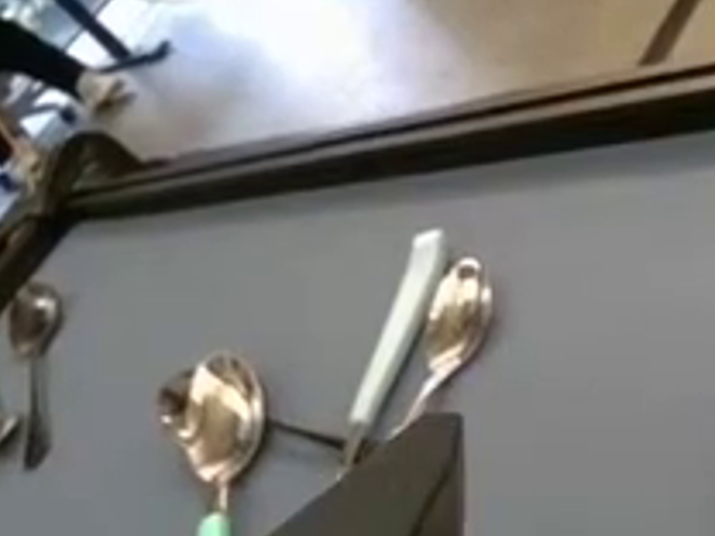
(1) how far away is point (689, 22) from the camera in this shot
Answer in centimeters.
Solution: 220.6 centimeters
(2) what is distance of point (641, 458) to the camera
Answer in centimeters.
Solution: 29.3 centimeters
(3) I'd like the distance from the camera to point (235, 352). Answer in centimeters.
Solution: 47.6 centimeters
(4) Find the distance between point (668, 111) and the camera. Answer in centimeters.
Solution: 38.1 centimeters
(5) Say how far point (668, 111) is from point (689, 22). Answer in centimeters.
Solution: 196.0 centimeters
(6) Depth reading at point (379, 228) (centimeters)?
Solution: 46.6 centimeters
